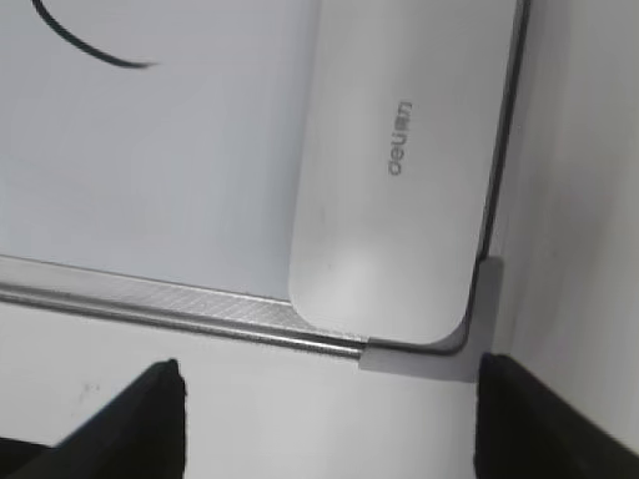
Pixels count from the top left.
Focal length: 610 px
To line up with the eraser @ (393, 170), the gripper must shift right.
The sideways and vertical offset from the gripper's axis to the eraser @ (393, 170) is 0.9 in to the right and 0.8 in up.
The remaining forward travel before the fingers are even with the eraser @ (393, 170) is 3.7 in.
